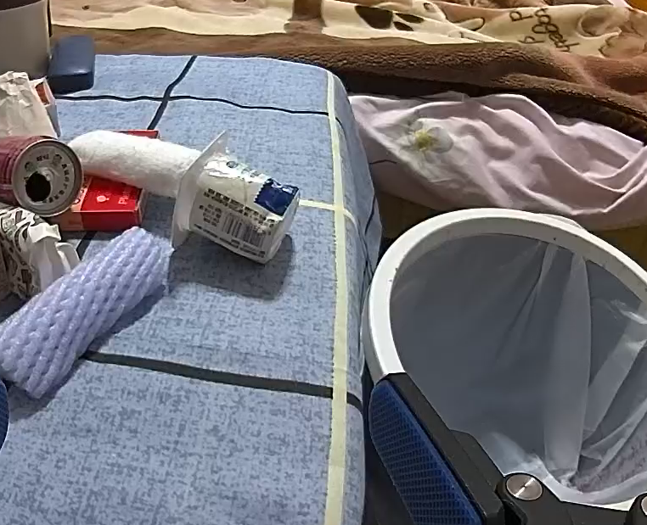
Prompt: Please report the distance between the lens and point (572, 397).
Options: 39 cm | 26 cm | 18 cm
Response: 39 cm

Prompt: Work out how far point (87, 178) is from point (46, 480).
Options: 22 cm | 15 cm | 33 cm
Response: 22 cm

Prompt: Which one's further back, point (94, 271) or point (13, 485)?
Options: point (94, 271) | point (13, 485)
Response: point (94, 271)

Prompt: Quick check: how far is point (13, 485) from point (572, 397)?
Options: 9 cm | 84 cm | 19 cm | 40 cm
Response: 40 cm

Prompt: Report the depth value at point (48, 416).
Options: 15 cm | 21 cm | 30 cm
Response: 21 cm

